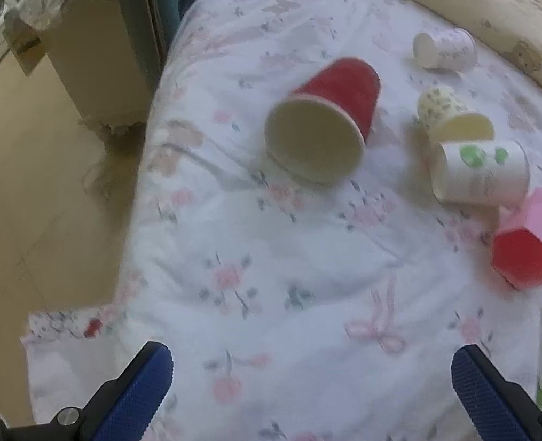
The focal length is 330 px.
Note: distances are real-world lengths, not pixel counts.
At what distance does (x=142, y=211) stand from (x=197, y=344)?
0.128 m

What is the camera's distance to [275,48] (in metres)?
0.381

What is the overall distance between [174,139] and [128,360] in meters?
0.198

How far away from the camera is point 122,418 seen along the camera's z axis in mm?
73

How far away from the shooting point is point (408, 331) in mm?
221

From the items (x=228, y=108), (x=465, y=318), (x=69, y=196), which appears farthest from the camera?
(x=69, y=196)

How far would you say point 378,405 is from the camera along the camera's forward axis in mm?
192

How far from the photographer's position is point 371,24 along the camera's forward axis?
426mm

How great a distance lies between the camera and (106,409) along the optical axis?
0.228 feet

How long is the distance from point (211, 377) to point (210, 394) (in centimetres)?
1.1

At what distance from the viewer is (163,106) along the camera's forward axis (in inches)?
13.12

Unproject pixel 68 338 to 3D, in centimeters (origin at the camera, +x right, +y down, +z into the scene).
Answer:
(-40.4, 21.4, 52.2)

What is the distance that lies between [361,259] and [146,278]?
0.167 meters

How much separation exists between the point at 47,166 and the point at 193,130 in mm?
983

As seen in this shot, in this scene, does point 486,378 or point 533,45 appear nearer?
point 486,378

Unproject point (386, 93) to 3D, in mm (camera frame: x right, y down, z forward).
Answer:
(131, -152, 351)

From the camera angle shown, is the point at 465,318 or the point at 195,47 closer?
the point at 465,318

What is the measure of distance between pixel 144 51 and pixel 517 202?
1.729 ft

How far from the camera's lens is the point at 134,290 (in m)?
0.231

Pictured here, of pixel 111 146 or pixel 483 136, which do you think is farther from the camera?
pixel 111 146

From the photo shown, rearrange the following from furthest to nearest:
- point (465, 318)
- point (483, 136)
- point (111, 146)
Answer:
point (111, 146) → point (483, 136) → point (465, 318)

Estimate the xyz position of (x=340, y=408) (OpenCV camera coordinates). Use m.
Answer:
(0.044, 0.125, 0.191)

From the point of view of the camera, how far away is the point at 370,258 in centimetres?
25.2
